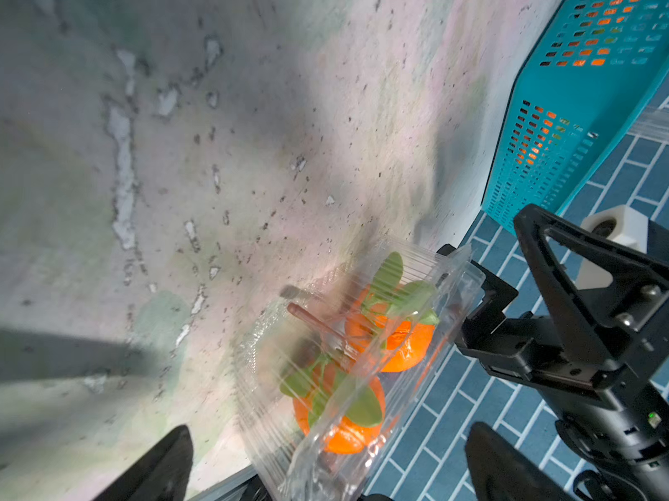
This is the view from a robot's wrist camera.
Looking at this photo, what's the depth of point (158, 350)? 0.095 metres
Looking at this photo, what's the depth of the container at pixel (267, 347)? 0.140 metres
Looking at this photo, what's the depth of point (233, 269)? 0.109 metres
Looking at this photo, what's the depth of point (129, 232)? 0.073 metres
Looking at this photo, what's the depth of point (223, 226)? 0.096 metres
Looking at this photo, what's the depth of point (638, 171)? 0.569 metres
